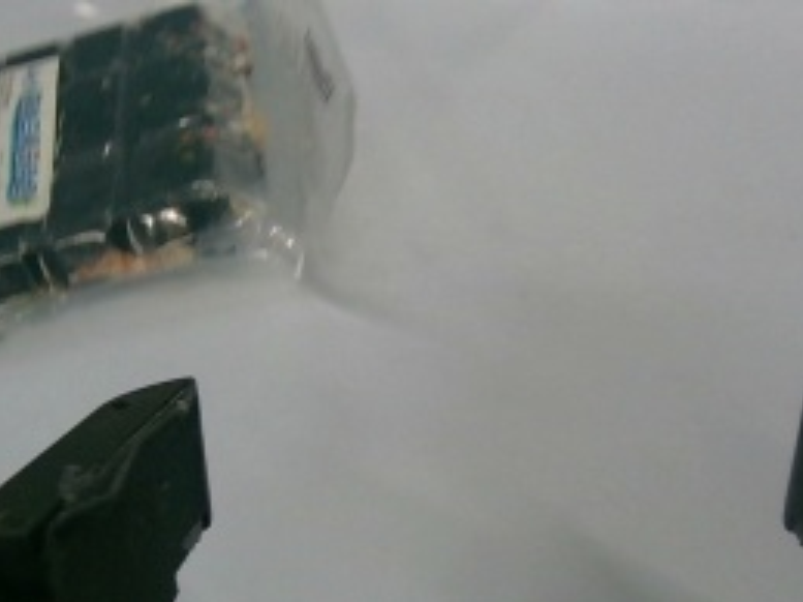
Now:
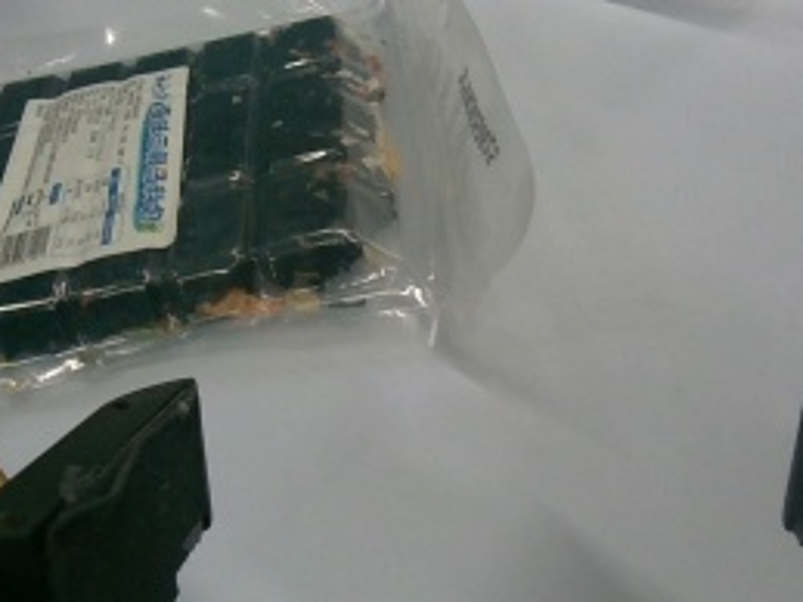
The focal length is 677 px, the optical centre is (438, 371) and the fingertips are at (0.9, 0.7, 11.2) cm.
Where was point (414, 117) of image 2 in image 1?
[276, 84]
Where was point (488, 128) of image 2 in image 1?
[325, 71]
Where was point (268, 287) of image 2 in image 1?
[143, 244]
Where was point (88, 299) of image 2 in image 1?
out of view
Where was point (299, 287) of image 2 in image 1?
[172, 240]
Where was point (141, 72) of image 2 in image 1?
[10, 65]
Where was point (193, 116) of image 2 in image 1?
[64, 100]
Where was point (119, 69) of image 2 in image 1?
out of view
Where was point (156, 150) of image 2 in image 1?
[28, 133]
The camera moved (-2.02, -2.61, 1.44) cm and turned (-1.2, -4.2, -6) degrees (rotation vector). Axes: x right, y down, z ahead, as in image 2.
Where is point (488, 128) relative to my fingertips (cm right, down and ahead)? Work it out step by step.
Match in image 1: (325, 71)
Lens distortion: small
With the camera's turn undone = (325, 71) rotated by (1.2, 4.2, 6) degrees = (407, 49)
Parallax in x = 407 - 488 = -81 px
Pixels from centre = 407 - 438 = -31 px
Depth = (focal length · move right - pixels from centre · move ahead) / parallax = (677 · (-2.02) - (-31) · 1.44) / (-81) = (-1367.54 - (-44.64)) / (-81) = -1322.9 / (-81) = 16.3 cm
Right of the camera = (x - centre x) · depth / focal length = (488 - 438) · 16.3 / 677 = 1.2 cm
Down from the camera = (y - centre y) · depth / focal length = (128 - 371) · 16.3 / 677 = -5.9 cm
Offset = (right, down, depth) - fingertips = (1.2, -5.9, 16.3) - (0.9, 0.7, 11.2) = (0.3, -6.6, 5.1) cm
If I closed now, would that point be between the fingertips? no
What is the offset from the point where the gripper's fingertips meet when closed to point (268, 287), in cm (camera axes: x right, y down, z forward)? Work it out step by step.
Match in image 1: (143, 244)
Lens distortion: small
With the camera's turn undone = (143, 244) rotated by (1.2, 4.2, 6) degrees = (214, 206)
Parallax in y = 206 - 287 = -81 px
Pixels from centre = 206 - 371 = -165 px
Depth = (focal length · move down - pixels from centre · move ahead) / parallax = (677 · (-2.61) - (-165) · 1.44) / (-81) = (-1766.97 - (-237.6)) / (-81) = -1529.37 / (-81) = 18.9 cm
Right of the camera = (x - centre x) · depth / focal length = (268 - 438) · 18.9 / 677 = -4.7 cm
Down from the camera = (y - centre y) · depth / focal length = (287 - 371) · 18.9 / 677 = -2.3 cm
Offset = (right, down, depth) - fingertips = (-4.7, -2.3, 18.9) - (0.9, 0.7, 11.2) = (-5.6, -3.0, 7.7) cm
If I closed now, would that point be between the fingertips? no
